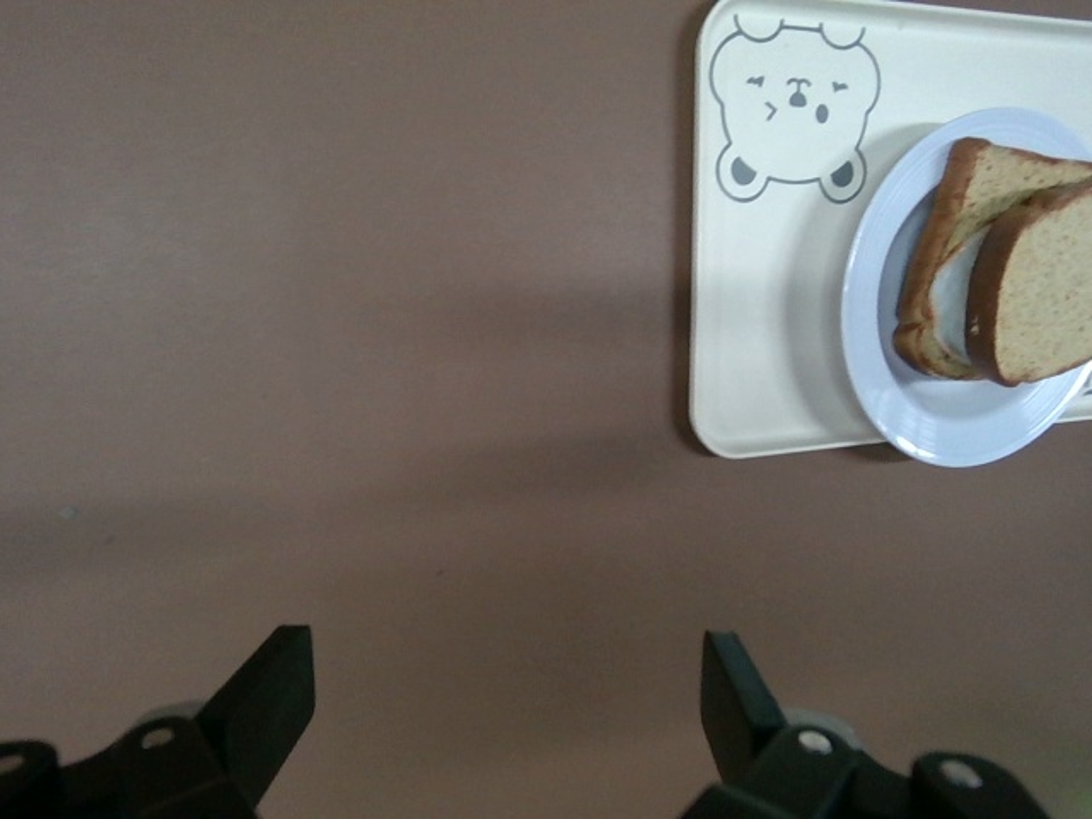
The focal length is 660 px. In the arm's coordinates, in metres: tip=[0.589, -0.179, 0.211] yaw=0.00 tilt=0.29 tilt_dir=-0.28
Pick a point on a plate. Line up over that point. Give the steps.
Plate: at (942, 422)
Going straight down, the gripper lands at: (424, 466)
Gap right in the image ≈ 0.339 m
Gap up in the image ≈ 0.008 m
Image right, in the arm's axes = (cos(yaw), sin(yaw)) = (cos(0.00), sin(0.00)) = (1.000, 0.000)
Image up, in the arm's axes = (-sin(yaw), cos(yaw)) = (0.000, 1.000)
Move = gap right × image right + gap up × image up = 0.339 × (1.000, 0.000) + 0.008 × (0.000, 1.000) = (0.339, 0.008) m
New position = tip + move = (0.589, -0.179) + (0.339, 0.008) = (0.928, -0.171) m
Distance to move = √(0.339² + 0.008²) = 0.339 m
Lined up before moving (within 0.02 m)? 0.339 ≥ 0.02, so no
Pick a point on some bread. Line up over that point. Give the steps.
Bread: at (1029, 294)
Going straight down, the gripper lands at: (424, 466)
Gap right in the image ≈ 0.337 m
Gap up in the image ≈ 0.091 m
Image right, in the arm's axes = (cos(yaw), sin(yaw)) = (cos(0.00), sin(0.00)) = (1.000, 0.000)
Image up, in the arm's axes = (-sin(yaw), cos(yaw)) = (0.000, 1.000)
Move = gap right × image right + gap up × image up = 0.337 × (1.000, 0.000) + 0.091 × (0.000, 1.000) = (0.337, 0.091) m
New position = tip + move = (0.589, -0.179) + (0.337, 0.091) = (0.926, -0.088) m
Distance to move = √(0.337² + 0.091²) = 0.349 m
Lined up before moving (within 0.02 m)? 0.349 ≥ 0.02, so no
